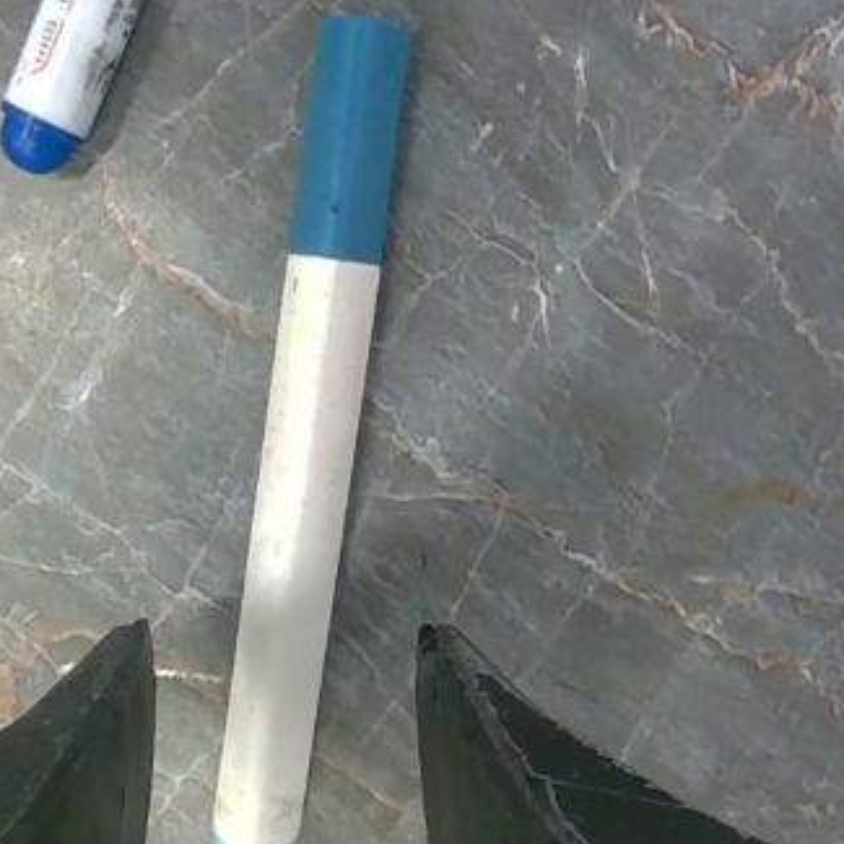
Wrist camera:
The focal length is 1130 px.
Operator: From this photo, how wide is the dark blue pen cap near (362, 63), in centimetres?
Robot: 1.2 cm.
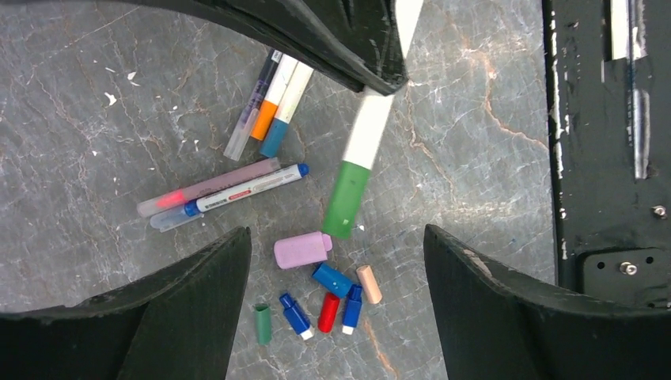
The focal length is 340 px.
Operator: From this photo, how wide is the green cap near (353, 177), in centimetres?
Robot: 1.2 cm.
